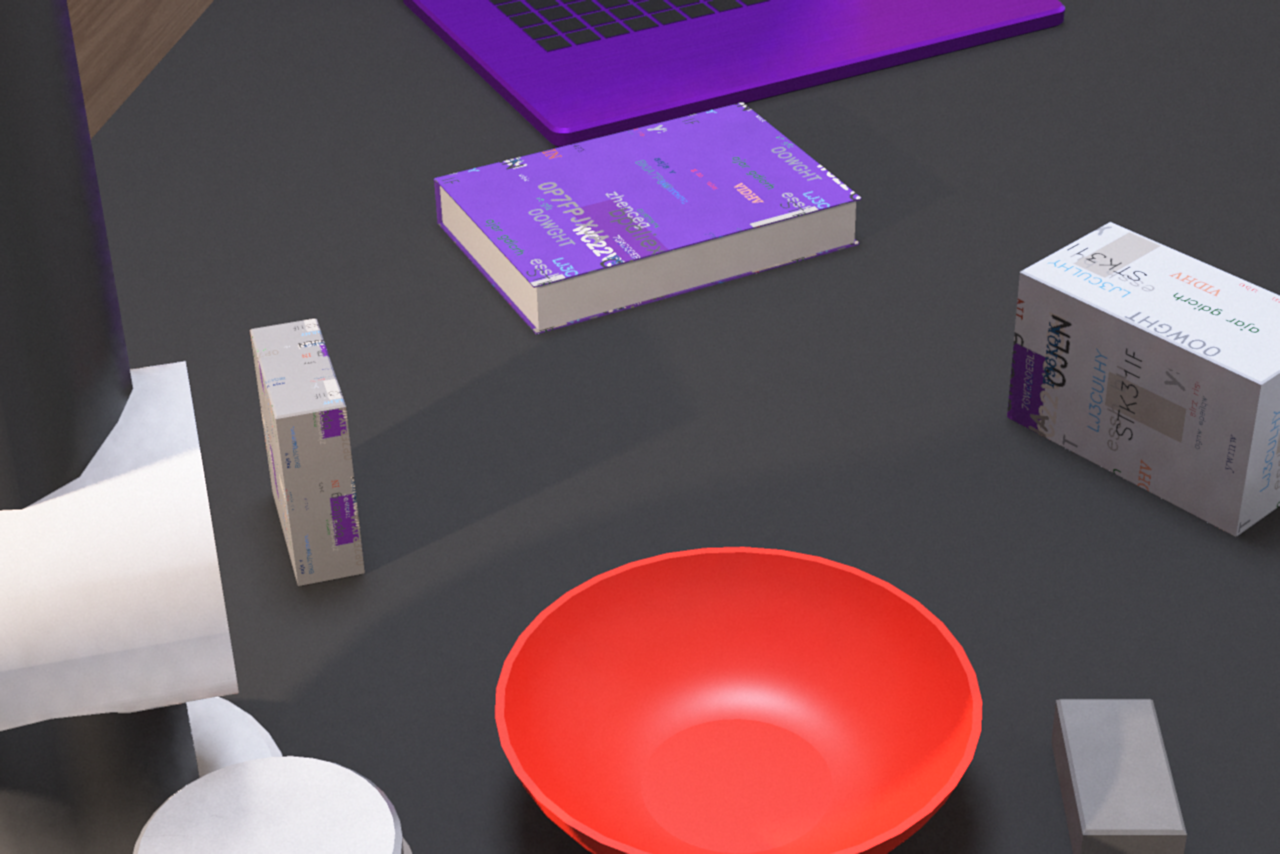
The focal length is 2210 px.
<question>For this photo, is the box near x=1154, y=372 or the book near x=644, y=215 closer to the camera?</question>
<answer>the box</answer>
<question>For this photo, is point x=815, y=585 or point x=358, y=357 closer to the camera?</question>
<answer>point x=815, y=585</answer>
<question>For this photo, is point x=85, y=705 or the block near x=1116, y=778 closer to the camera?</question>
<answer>point x=85, y=705</answer>
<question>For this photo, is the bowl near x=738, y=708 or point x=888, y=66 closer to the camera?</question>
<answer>the bowl near x=738, y=708</answer>
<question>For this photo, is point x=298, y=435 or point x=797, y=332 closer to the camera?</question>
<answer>point x=298, y=435</answer>
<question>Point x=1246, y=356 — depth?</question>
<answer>34.8 in</answer>
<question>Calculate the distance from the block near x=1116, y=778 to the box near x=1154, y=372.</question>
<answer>8.2 in</answer>
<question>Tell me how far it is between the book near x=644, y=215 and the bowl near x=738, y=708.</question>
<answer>13.4 in</answer>
